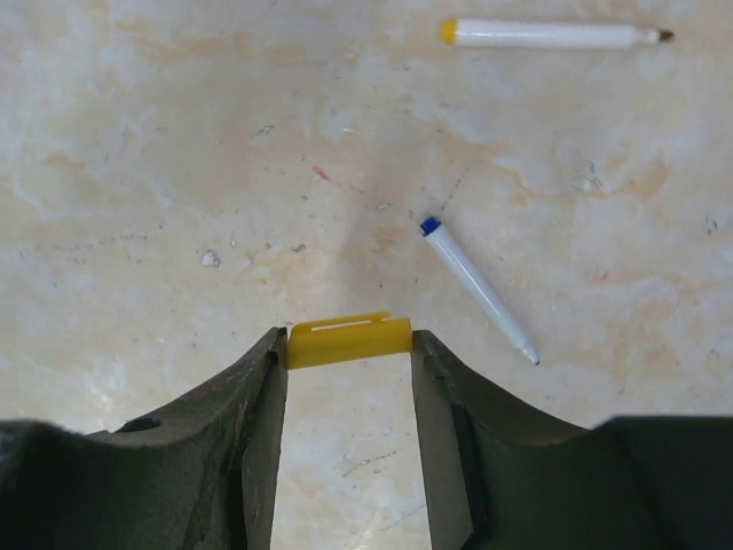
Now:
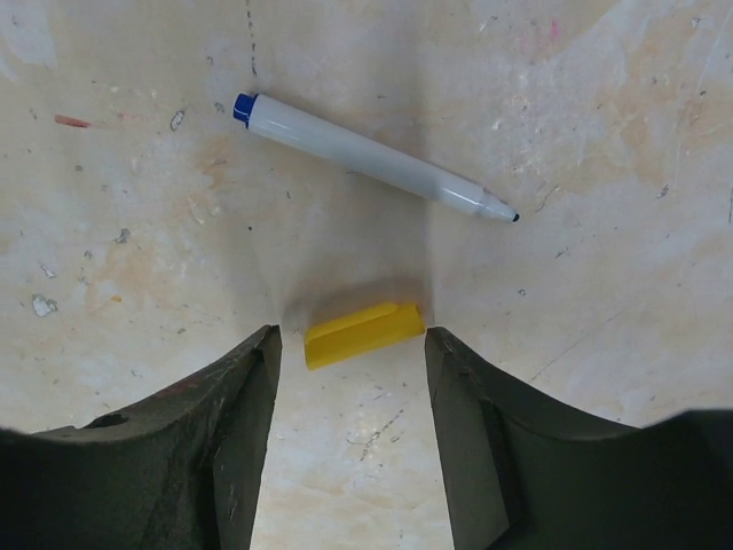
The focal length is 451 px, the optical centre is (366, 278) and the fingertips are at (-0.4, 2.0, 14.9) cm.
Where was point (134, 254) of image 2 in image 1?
[297, 262]
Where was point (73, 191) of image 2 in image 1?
[290, 208]
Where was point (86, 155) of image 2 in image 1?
[315, 194]
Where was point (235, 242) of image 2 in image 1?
[366, 289]
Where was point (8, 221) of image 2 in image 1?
[235, 201]
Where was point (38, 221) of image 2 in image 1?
[253, 211]
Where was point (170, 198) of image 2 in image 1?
[345, 243]
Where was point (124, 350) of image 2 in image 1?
[240, 315]
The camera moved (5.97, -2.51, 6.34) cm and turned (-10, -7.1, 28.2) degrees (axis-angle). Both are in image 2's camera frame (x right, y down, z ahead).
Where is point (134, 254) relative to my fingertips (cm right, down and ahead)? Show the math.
In image 1: (297, 262)
Lens distortion: small
Without the rotation = (297, 262) rotated by (10, 7.1, -28.2) degrees = (332, 207)
Parallax in x = 332 - 134 = 198 px
Pixels from centre = 332 - 366 = -34 px
Depth = (focal length * move right - pixels from centre * move ahead) / parallax = (451 * 5.97 - (-34) * 6.34) / 198 = (2692.47 - (-215.56)) / 198 = 2908.03 / 198 = 14.7 cm
Right of the camera = (x - centre x) * depth / focal length = (134 - 366) * 14.7 / 451 = -7.6 cm
Down from the camera = (y - centre y) * depth / focal length = (254 - 278) * 14.7 / 451 = -0.8 cm
Offset = (right, down, depth) - fingertips = (-7.6, -0.8, 14.7) - (-0.4, 2.0, 14.9) = (-7.2, -2.8, -0.2) cm
Between the fingers? no
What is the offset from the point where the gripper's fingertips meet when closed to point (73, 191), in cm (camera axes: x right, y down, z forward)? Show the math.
In image 1: (290, 208)
Lens distortion: small
Without the rotation = (290, 208) rotated by (10, 7.1, -28.2) degrees = (299, 162)
Parallax in x = 299 - 73 = 226 px
Pixels from centre = 299 - 366 = -67 px
Depth = (focal length * move right - pixels from centre * move ahead) / parallax = (451 * 5.97 - (-67) * 6.34) / 226 = (2692.47 - (-424.78)) / 226 = 3117.25 / 226 = 13.8 cm
Right of the camera = (x - centre x) * depth / focal length = (73 - 366) * 13.8 / 451 = -9.0 cm
Down from the camera = (y - centre y) * depth / focal length = (191 - 278) * 13.8 / 451 = -2.7 cm
Offset = (right, down, depth) - fingertips = (-9.0, -2.7, 13.8) - (-0.4, 2.0, 14.9) = (-8.6, -4.7, -1.1) cm
Between the fingers? no
